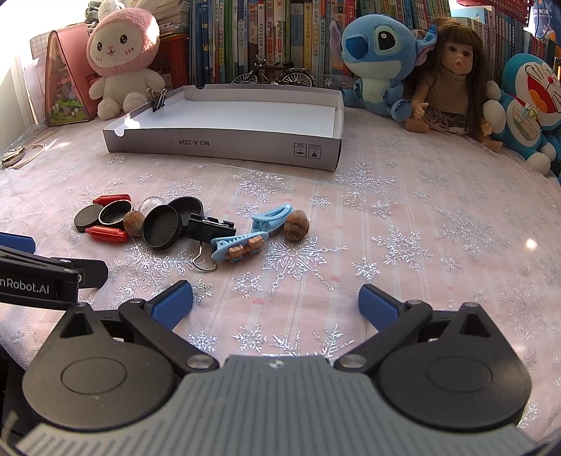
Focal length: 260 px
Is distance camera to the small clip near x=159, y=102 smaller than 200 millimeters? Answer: no
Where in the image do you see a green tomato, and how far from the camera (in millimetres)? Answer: I don't see the green tomato anywhere in the frame.
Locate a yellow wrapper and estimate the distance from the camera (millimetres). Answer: I can't spot any yellow wrapper.
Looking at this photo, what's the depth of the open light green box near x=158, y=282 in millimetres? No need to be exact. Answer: I can't tell, because I don't see any open light green box.
